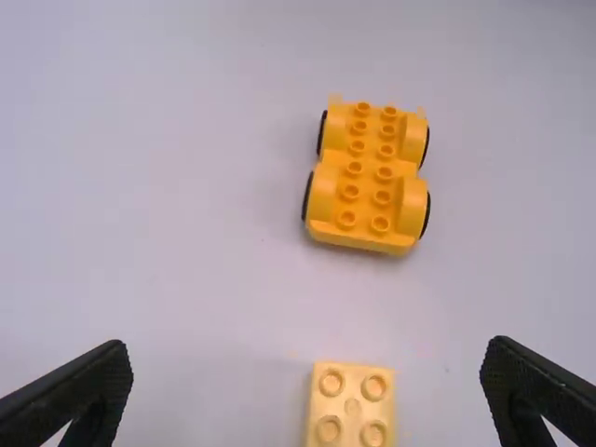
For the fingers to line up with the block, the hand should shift 0.017 meters right.
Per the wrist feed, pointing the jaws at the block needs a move down.
